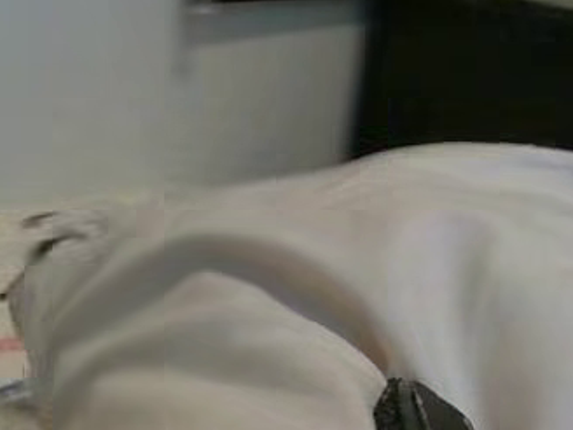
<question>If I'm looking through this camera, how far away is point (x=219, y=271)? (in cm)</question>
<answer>13.3 cm.</answer>
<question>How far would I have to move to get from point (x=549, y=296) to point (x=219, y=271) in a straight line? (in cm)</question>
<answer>5.9 cm.</answer>
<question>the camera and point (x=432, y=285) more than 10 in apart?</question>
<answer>No.</answer>
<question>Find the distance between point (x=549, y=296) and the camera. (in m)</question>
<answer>0.124 m.</answer>
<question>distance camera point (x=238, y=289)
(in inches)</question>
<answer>4.9 in.</answer>
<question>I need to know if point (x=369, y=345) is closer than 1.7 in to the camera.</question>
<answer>No.</answer>
